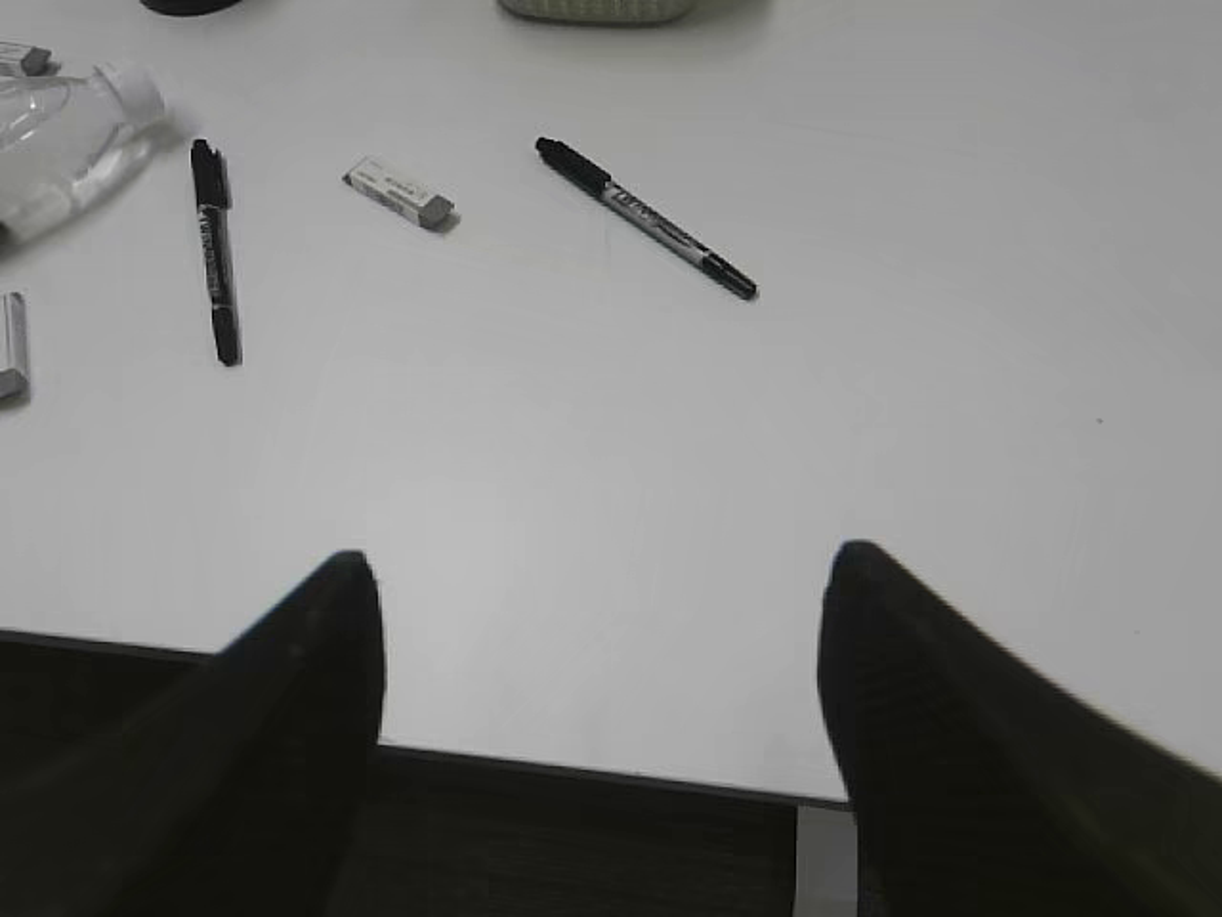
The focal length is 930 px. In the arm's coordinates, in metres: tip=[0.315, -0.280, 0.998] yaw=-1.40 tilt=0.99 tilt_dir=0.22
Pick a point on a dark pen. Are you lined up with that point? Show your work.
Dark pen: pixel (214, 201)
Going straight down, the gripper lands at: (645, 859)
Error right in the picture ≈ -0.197 m
Error up in the picture ≈ 0.295 m
Picture right, in the arm's axes = (cos(yaw), sin(yaw)) = (cos(-1.40), sin(-1.40)) = (0.170, -0.985)
Picture up, in the arm's axes = (-sin(yaw), cos(yaw)) = (0.985, 0.170)
Move = error right × picture right + error up × picture up = -0.197 × (0.170, -0.985) + 0.295 × (0.985, 0.170) = (0.257, 0.244) m
New position = tip + move = (0.315, -0.280) + (0.257, 0.244) = (0.572, -0.036) m
Length of the move = √(0.257² + 0.244²) = 0.354 m
Lined up (within 0.02 m)? 0.354 ≥ 0.02, so no
